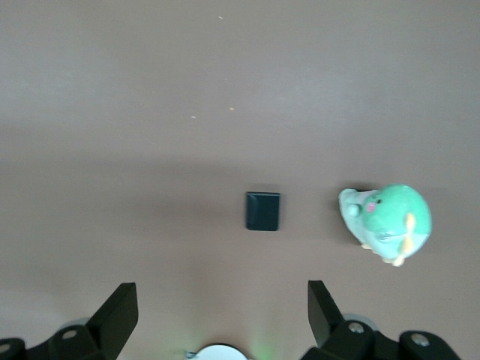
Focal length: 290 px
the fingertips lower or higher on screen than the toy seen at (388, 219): lower
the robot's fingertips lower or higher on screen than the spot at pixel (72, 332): higher
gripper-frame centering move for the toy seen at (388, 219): 243 millimeters right and 33 millimeters down
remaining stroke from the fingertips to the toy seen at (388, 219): 282 millimeters
